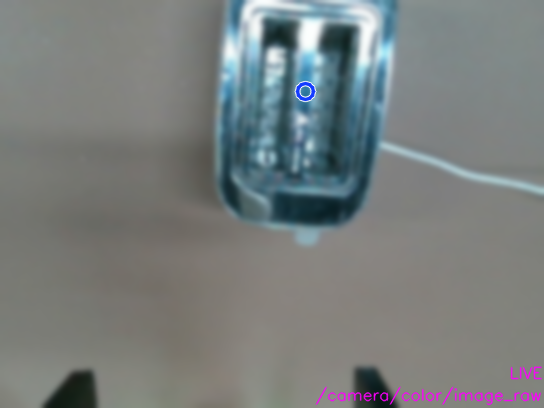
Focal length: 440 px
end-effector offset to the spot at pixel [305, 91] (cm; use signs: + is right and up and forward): 5.9, 14.5, 24.9
